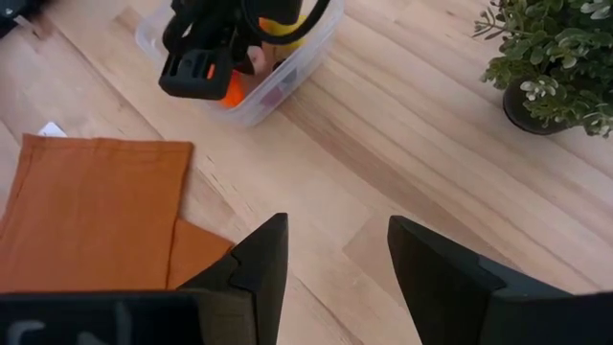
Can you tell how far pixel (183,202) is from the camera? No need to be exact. The depth is 34 cm.
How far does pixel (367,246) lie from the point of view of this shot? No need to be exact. The depth is 29 cm.
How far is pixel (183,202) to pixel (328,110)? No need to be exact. My estimate is 19 cm.
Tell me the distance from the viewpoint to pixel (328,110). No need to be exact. Estimated at 34 cm.
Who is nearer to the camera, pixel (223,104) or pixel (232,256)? The closer one is pixel (232,256).
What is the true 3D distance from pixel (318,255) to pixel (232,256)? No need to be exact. About 23 cm, straight-line.
